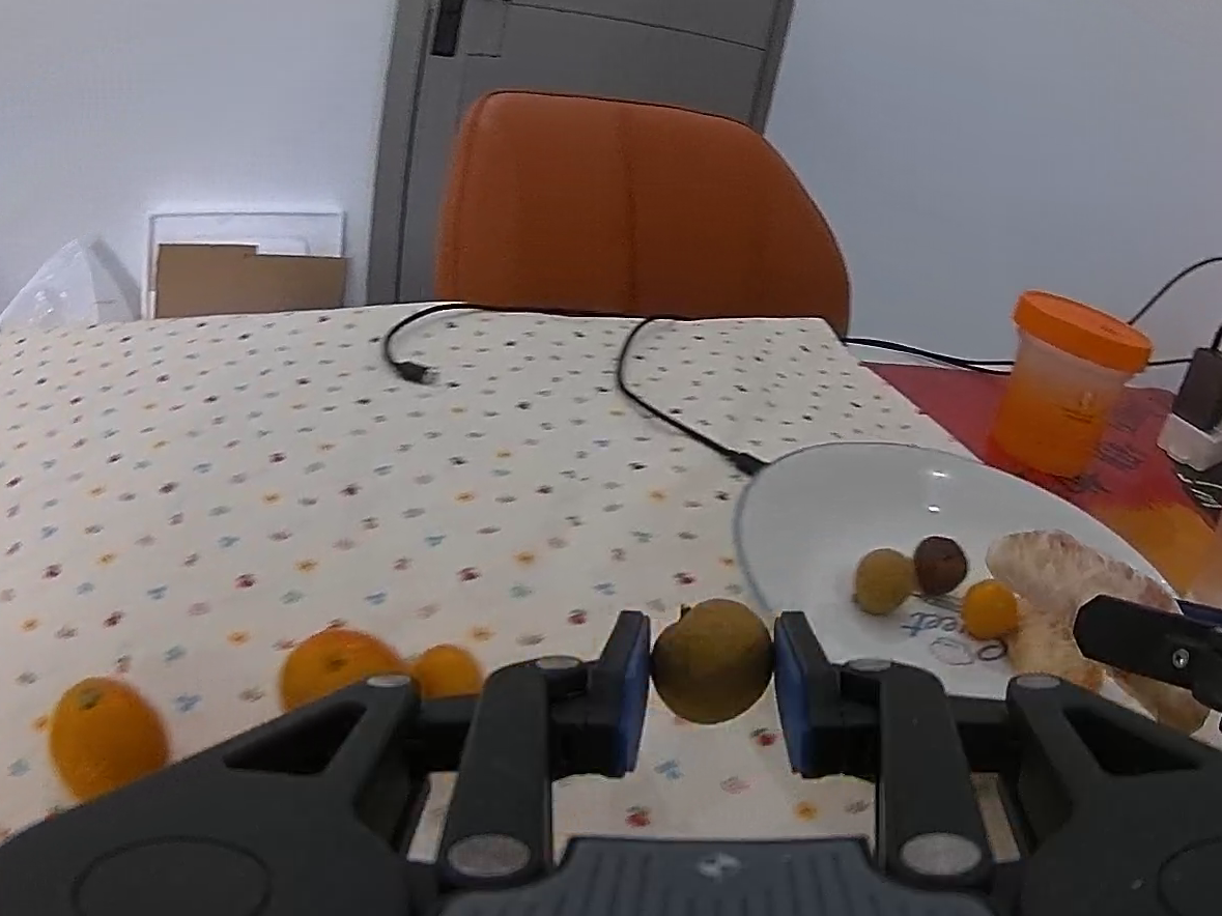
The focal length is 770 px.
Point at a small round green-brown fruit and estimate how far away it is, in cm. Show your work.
Location: (712, 660)
Edges: (712, 599), (712, 724)
Span in pixels = 724 - 599 = 125 px
True span ≈ 2.5 cm
Distance = focal length · true span / span in pixels = 770 · 2.5 / 125 = 15.4 cm
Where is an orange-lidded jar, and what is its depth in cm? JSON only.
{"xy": [1073, 383], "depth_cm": 47.9}
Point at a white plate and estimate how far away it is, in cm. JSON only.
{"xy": [829, 503], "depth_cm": 35.2}
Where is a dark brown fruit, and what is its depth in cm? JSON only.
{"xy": [940, 565], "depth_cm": 32.5}
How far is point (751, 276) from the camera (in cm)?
81.3
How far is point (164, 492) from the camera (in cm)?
28.1
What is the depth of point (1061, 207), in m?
1.022
